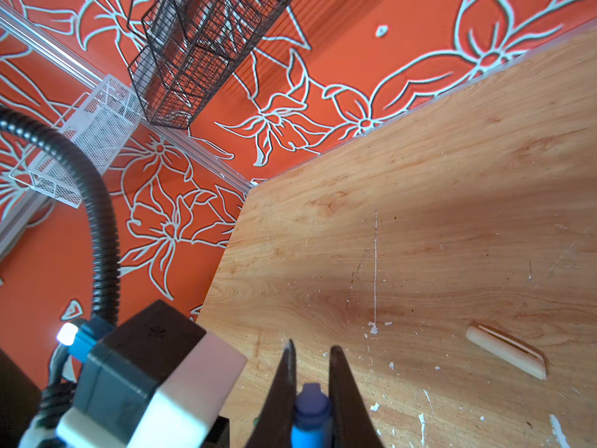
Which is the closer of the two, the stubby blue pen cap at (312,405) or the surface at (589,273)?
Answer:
stubby blue pen cap at (312,405)
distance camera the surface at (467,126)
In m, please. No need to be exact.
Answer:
0.35
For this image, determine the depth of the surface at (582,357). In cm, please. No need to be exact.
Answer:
18
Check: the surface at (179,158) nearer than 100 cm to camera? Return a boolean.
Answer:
true
